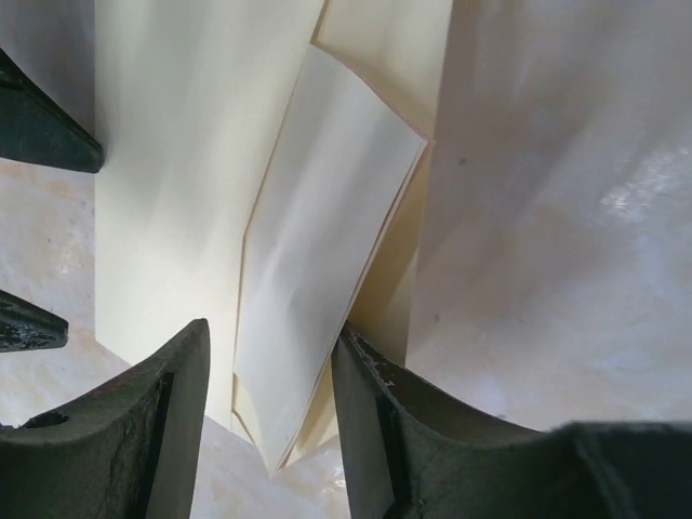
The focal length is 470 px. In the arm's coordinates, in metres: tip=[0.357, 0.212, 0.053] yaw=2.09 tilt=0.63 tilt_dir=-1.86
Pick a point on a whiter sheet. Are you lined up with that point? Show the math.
Whiter sheet: pixel (347, 146)
Going straight down, the gripper lands at: (288, 309)
Error right in the picture ≈ 0.019 m
Error up in the picture ≈ 0.057 m
Picture right, in the arm's axes = (cos(yaw), sin(yaw)) = (cos(2.09), sin(2.09)) = (-0.496, 0.868)
Picture up, in the arm's axes = (-sin(yaw), cos(yaw)) = (-0.868, -0.496)
Move = error right × picture right + error up × picture up = 0.019 × (-0.496, 0.868) + 0.057 × (-0.868, -0.496) = (-0.059, -0.012) m
New position = tip + move = (0.357, 0.212) + (-0.059, -0.012) = (0.298, 0.200) m
Length of the move = √((-0.059)² + (-0.012)²) = 0.060 m
Lined up (within 0.02 m)? 0.060 ≥ 0.02, so no
